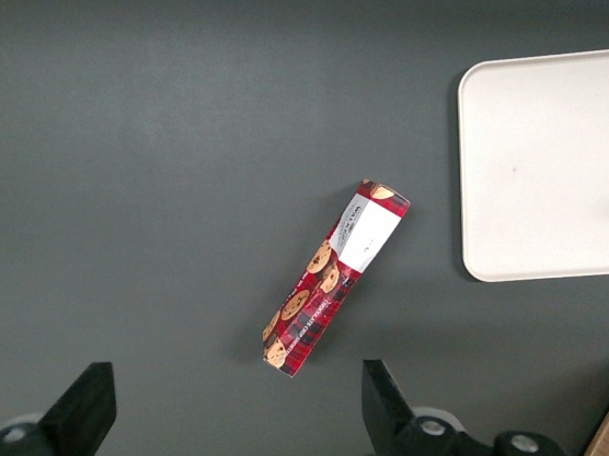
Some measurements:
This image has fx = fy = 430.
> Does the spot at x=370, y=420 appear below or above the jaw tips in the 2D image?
Below
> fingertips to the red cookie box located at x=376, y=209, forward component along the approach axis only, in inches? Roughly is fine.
Around 12 inches
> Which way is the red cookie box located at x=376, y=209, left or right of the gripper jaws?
Right
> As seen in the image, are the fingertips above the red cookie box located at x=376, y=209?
No
